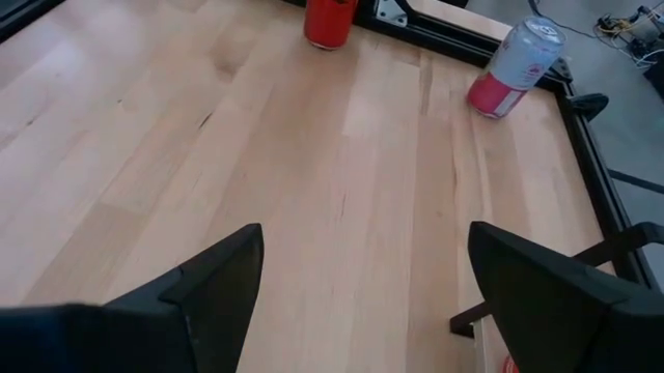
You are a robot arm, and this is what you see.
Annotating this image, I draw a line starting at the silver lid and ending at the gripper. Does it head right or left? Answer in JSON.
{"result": "left"}
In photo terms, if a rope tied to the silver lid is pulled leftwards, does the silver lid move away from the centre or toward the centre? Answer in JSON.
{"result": "toward the centre"}
